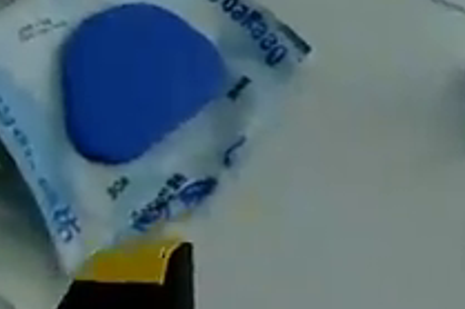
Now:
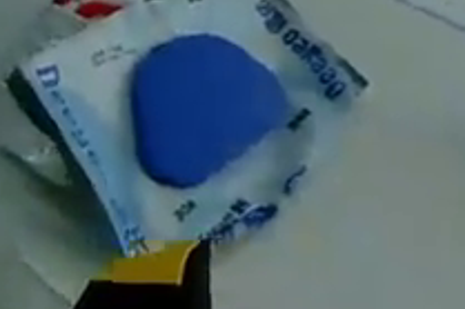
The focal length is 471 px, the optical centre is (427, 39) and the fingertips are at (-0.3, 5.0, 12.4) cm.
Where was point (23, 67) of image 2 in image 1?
out of view
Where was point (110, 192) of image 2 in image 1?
[38, 171]
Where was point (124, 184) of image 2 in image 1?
[54, 163]
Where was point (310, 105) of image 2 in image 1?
[250, 73]
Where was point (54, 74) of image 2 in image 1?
out of view
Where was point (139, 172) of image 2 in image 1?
[69, 149]
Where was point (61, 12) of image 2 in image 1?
out of view
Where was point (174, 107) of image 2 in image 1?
[106, 80]
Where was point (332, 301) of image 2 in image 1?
[277, 277]
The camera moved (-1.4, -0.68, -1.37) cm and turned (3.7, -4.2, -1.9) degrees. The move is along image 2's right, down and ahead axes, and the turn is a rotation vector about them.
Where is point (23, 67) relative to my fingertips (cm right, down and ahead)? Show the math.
Match in image 1: out of view, so can't triangulate
Estimated depth ≈ 13.0 cm
Right of the camera ≈ -15.4 cm
Down from the camera ≈ 1.1 cm
Offset = (right, down, depth) - fingertips = (-15.4, 1.1, 13.0) - (-0.3, 5.0, 12.4) = (-15.1, -3.9, 0.6) cm
Between the fingers? no
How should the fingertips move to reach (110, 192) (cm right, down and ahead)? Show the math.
Match in image 1: (38, 171)
Lens distortion: too large to triangulate
Estimated depth ≈ 15.3 cm
Right of the camera ≈ -13.0 cm
Down from the camera ≈ 6.3 cm
Offset = (right, down, depth) - fingertips = (-13.0, 6.3, 15.3) - (-0.3, 5.0, 12.4) = (-12.7, 1.3, 2.9) cm
Between the fingers? no
